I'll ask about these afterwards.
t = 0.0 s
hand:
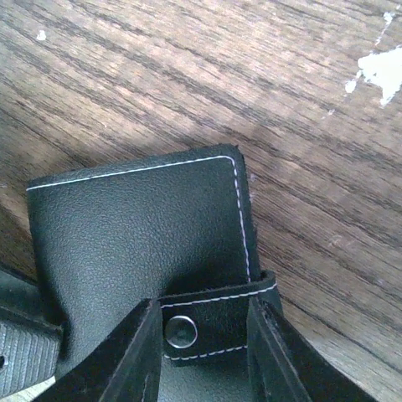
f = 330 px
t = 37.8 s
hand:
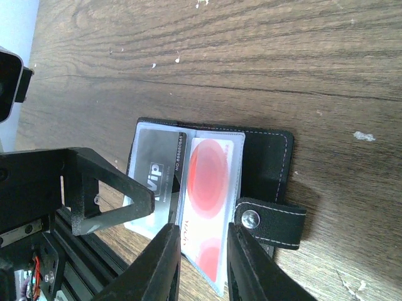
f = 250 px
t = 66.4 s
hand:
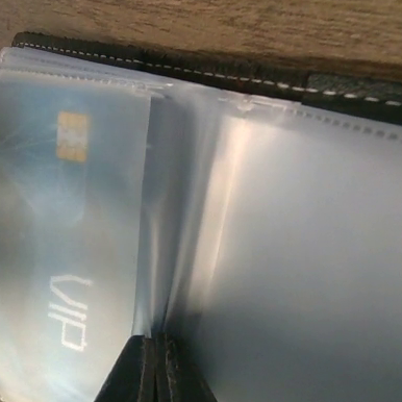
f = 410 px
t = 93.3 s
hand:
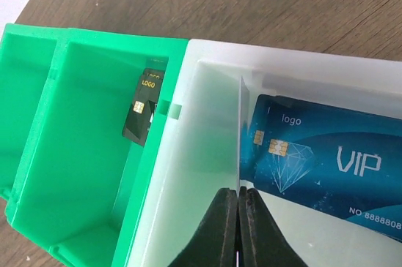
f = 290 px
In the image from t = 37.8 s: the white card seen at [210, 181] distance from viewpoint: 155 mm
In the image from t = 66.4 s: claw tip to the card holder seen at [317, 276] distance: 44 mm
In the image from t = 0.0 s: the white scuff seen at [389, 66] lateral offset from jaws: 55 mm right
